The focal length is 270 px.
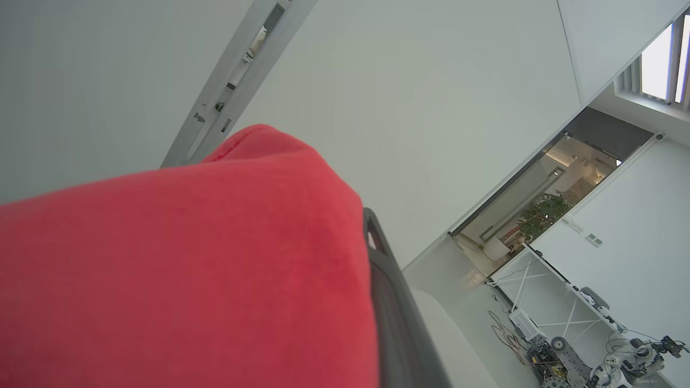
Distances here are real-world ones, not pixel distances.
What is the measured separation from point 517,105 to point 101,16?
3.434 feet

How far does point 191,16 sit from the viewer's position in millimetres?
446

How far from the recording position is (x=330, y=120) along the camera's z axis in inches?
25.84

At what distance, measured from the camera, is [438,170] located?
0.910 meters

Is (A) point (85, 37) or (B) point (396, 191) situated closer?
(A) point (85, 37)

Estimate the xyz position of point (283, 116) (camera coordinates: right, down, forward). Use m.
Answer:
(-0.141, -0.179, 0.613)

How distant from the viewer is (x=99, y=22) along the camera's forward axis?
40.6 cm

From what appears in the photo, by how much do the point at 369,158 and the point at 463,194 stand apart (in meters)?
0.505

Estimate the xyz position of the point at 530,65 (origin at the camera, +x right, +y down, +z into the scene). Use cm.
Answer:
(53.9, -37.2, 74.6)

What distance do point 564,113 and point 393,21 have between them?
0.811 meters

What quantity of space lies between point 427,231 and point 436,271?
183.5 cm

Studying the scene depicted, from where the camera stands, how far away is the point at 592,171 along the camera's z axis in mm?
3745

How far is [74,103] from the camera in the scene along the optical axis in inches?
18.10

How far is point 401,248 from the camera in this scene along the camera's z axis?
1.146 meters

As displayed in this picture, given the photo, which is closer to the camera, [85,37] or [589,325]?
[85,37]

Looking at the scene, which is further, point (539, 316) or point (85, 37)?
point (539, 316)

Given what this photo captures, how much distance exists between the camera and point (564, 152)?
13.325 feet

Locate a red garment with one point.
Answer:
[188, 270]
